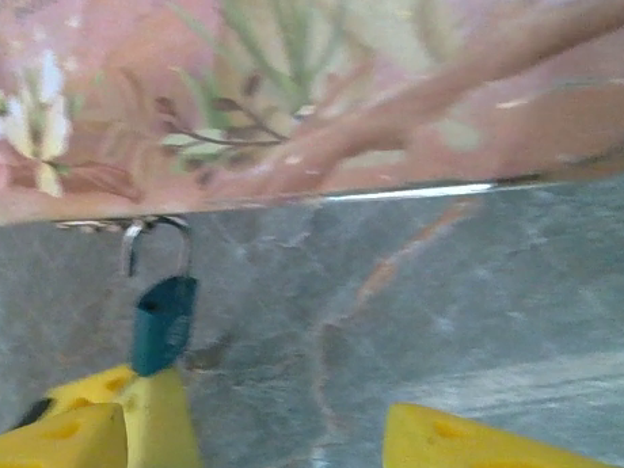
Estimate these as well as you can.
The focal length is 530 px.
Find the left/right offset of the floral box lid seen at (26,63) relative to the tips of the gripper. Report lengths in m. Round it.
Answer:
left 0.05 meters
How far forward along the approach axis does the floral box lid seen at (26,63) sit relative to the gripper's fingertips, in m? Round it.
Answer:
0.06 meters
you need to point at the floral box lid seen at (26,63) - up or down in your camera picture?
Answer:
up
